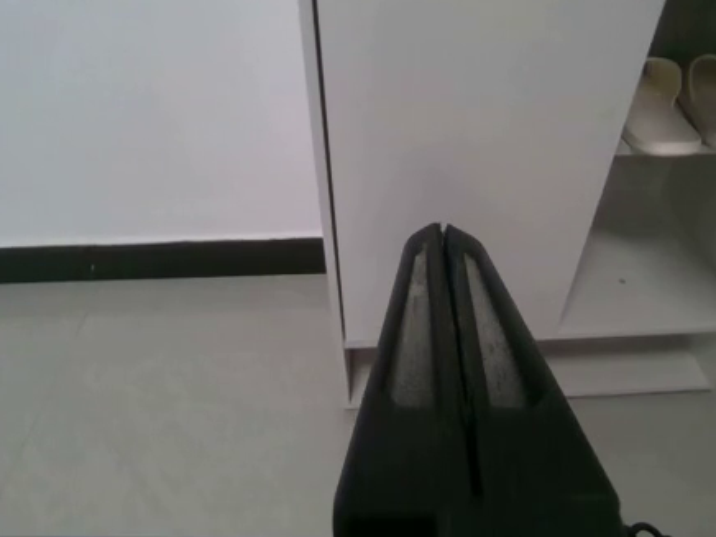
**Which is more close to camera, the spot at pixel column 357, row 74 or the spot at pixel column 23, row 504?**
The spot at pixel column 357, row 74.

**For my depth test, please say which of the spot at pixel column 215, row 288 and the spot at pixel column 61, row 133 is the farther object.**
The spot at pixel column 215, row 288.

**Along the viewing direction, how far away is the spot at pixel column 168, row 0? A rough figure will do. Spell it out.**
Six hundred twenty-nine millimetres.

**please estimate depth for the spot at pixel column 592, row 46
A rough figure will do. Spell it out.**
Three hundred eighty-three millimetres.

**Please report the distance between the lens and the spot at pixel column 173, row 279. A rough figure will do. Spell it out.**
Nine hundred seventeen millimetres.

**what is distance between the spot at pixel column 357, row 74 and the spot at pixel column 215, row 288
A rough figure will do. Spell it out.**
Five hundred eighty-seven millimetres.

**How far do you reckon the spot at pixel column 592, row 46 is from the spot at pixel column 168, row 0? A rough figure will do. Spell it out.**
Four hundred seventy-nine millimetres.

